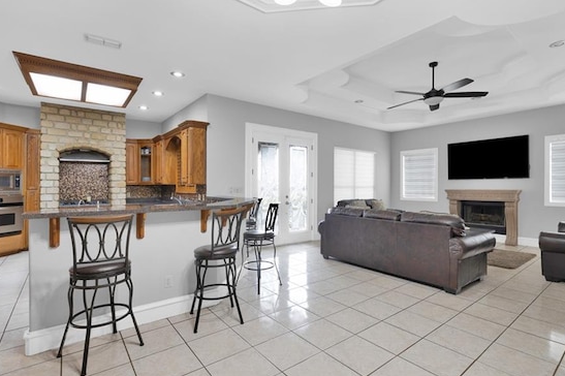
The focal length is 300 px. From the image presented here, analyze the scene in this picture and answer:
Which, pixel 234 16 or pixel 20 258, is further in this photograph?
pixel 20 258

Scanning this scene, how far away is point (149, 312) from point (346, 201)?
475 centimetres

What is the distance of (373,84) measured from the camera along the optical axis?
5637mm

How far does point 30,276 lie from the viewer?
2.33 m

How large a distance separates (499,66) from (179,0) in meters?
4.85

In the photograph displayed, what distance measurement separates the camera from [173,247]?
2.98 m

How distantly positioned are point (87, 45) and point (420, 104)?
6.15 m

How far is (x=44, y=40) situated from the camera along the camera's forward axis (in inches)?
127

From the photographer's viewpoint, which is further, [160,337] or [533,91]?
[533,91]

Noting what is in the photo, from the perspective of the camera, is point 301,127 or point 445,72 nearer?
point 445,72

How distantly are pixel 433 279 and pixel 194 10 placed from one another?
3.87 meters

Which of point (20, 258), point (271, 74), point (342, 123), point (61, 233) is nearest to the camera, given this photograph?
point (61, 233)

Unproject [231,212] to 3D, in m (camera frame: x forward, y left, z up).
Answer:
(2.67, 0.45, -0.22)

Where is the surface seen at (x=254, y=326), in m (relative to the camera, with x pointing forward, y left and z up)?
(2.69, 0.25, -1.25)

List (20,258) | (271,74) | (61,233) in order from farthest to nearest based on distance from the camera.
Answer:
(20,258) → (271,74) → (61,233)

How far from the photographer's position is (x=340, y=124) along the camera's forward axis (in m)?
7.17

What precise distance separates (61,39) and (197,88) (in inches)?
76.1

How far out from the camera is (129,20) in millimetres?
2853

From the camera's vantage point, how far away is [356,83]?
5.48m

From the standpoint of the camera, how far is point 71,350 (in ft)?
7.77

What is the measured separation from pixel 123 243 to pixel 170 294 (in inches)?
27.5

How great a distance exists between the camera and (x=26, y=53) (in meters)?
3.53

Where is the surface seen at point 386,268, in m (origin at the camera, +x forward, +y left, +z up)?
(4.07, -1.45, -1.11)
